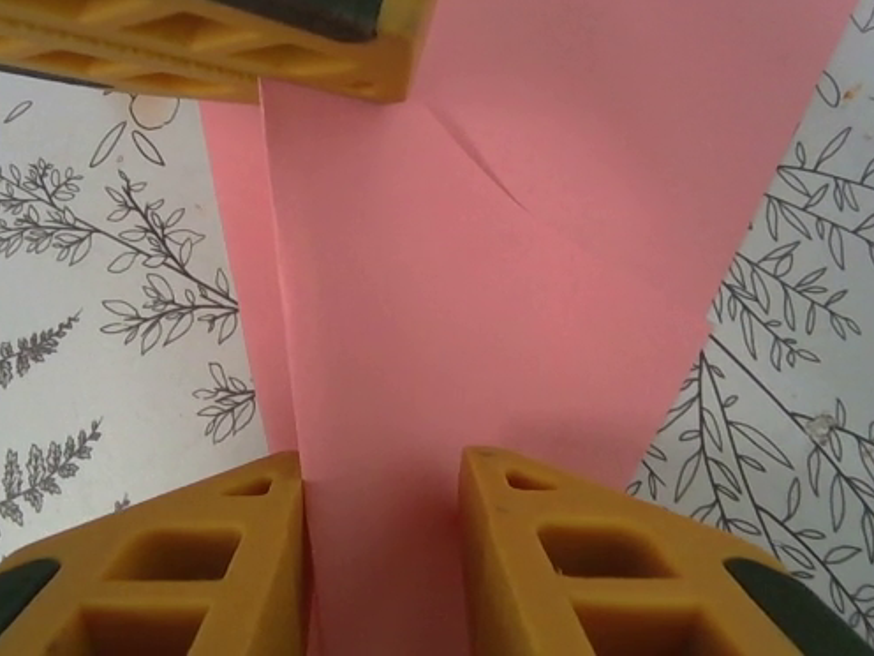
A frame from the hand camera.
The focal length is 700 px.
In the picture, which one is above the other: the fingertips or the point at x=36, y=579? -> The fingertips.
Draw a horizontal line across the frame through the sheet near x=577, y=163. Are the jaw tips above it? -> No.
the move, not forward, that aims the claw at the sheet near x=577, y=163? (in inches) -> Right 1.2 inches, then up 1.3 inches.
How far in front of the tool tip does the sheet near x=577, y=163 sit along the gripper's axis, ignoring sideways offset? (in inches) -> 1.3 inches.
